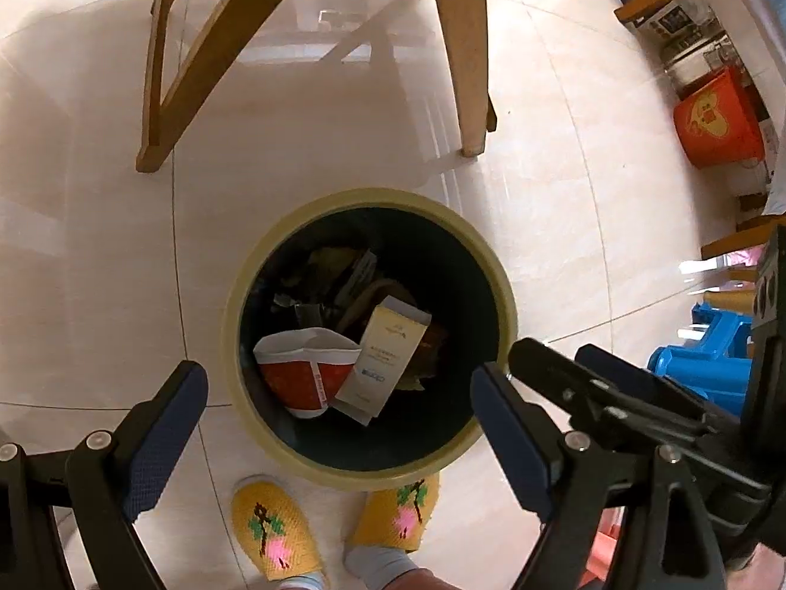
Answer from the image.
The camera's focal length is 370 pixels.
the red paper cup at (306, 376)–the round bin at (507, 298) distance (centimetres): 20.0
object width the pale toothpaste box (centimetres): 4.9
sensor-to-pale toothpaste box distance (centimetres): 35.8
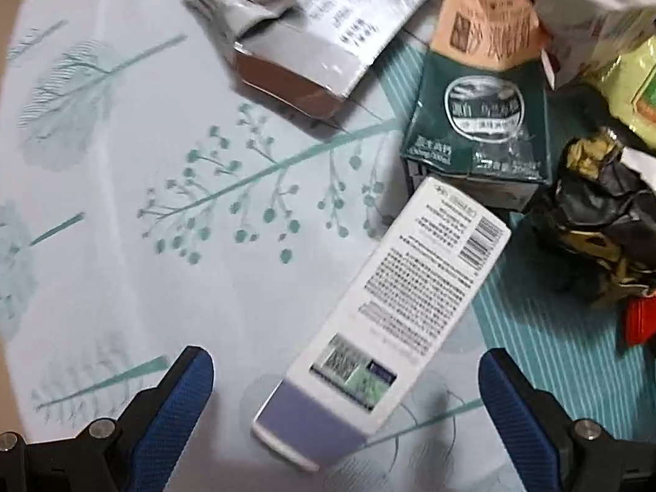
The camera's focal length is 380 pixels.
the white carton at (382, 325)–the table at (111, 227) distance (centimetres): 12.8
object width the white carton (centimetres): 3.3
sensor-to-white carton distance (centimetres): 11.3
